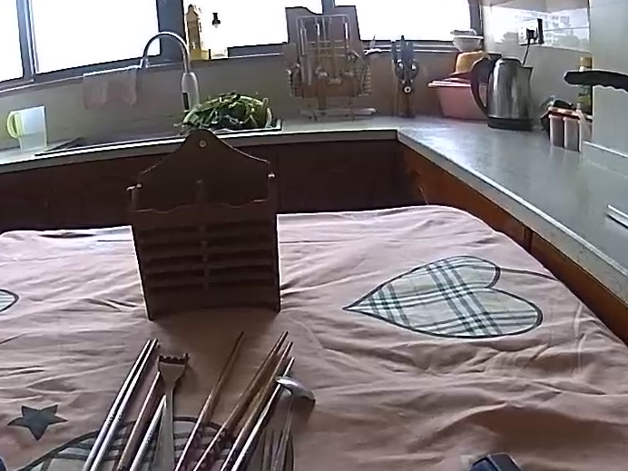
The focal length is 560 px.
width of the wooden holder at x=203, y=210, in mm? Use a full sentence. The real width of the wooden holder at x=203, y=210 is roughly 144mm.
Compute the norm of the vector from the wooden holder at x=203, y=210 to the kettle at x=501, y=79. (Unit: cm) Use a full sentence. The real-world distance between the wooden holder at x=203, y=210 and the kettle at x=501, y=79 is approximately 138.7cm.
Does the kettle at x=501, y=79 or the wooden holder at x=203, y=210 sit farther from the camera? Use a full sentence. In terms of distance to the camera, between the kettle at x=501, y=79 and the wooden holder at x=203, y=210 the larger belongs to the kettle.
